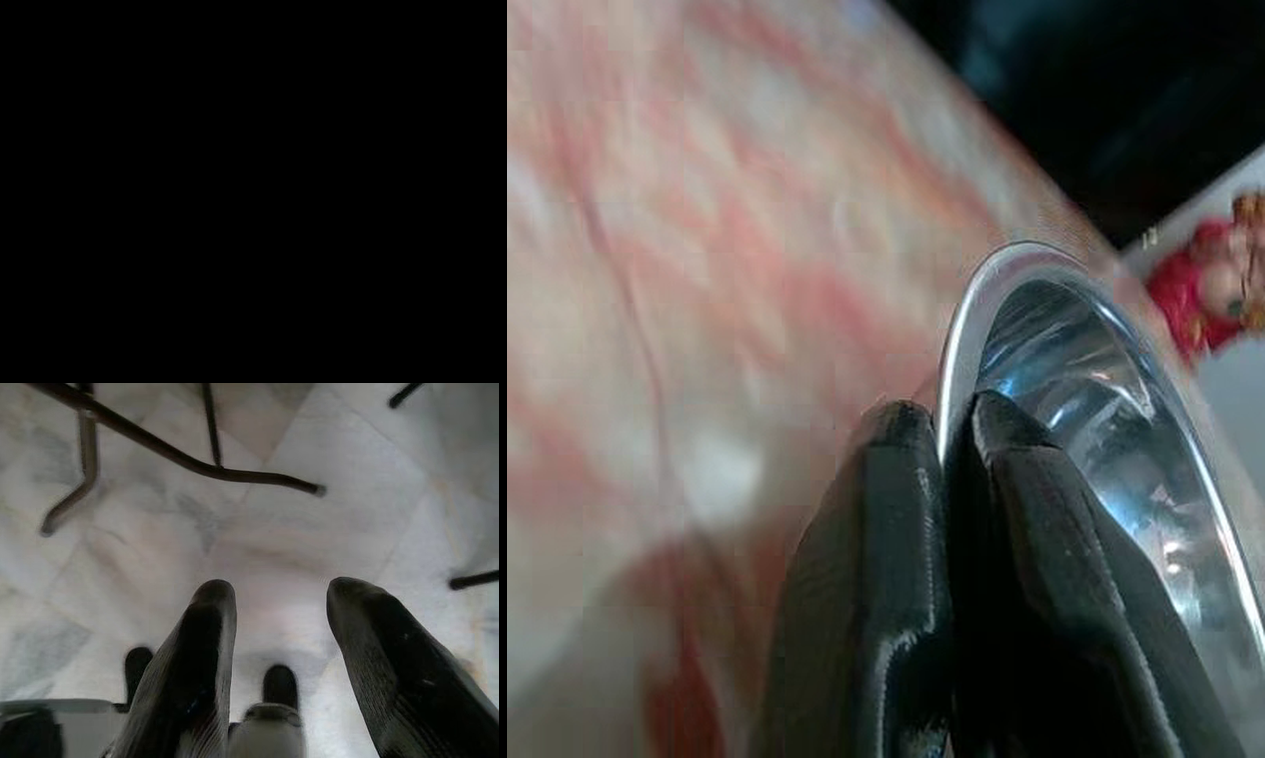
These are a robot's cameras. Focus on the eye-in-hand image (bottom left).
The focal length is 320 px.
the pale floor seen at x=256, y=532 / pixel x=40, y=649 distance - 21.1 inches
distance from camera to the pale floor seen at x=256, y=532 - 26.9 inches
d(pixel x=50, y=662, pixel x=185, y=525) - 16.3 inches
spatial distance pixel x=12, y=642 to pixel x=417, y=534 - 35.8 inches
